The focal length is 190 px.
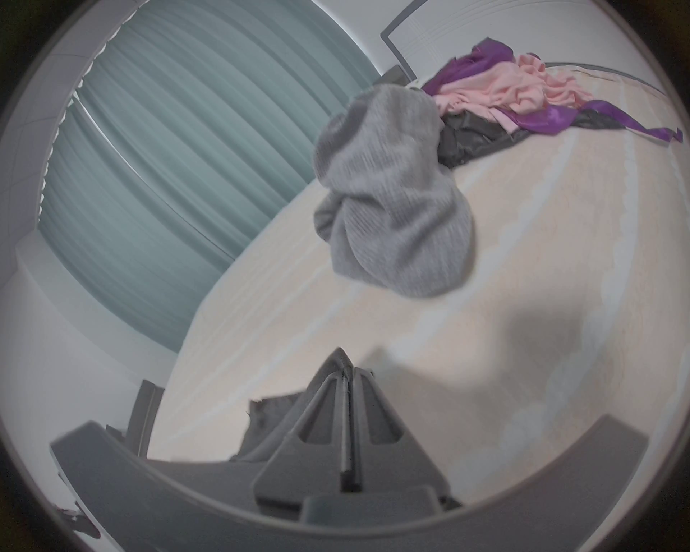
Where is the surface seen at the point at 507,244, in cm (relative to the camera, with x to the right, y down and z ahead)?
(11.1, -2.1, 10.1)

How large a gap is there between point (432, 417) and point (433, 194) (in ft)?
0.401

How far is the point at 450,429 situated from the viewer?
0.067 meters

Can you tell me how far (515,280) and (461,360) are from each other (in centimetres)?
5.8

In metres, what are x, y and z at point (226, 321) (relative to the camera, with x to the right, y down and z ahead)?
(-0.285, 0.108, 0.399)

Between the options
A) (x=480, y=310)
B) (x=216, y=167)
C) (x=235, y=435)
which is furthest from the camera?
(x=216, y=167)

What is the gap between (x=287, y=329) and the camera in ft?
0.675

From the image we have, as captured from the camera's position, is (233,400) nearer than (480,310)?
No

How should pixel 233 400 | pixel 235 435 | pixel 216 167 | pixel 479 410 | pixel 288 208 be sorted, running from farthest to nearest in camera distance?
pixel 216 167 → pixel 288 208 → pixel 233 400 → pixel 235 435 → pixel 479 410

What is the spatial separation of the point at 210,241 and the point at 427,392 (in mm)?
1590

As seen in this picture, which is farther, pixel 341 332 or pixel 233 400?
pixel 233 400

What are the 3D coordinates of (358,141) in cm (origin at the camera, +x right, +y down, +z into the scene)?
(1.1, -10.3, 12.3)

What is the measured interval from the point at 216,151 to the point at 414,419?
150.0cm

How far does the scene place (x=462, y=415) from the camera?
0.222 feet

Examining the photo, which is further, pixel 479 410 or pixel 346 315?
pixel 346 315

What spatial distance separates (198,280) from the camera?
1345 mm

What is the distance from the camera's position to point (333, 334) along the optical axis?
0.156 m

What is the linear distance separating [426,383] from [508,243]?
0.106 metres

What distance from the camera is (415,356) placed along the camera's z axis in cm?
10.2

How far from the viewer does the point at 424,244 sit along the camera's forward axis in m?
0.098

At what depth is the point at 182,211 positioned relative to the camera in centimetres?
103.6

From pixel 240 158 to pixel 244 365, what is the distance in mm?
1295

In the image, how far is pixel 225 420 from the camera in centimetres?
17.4
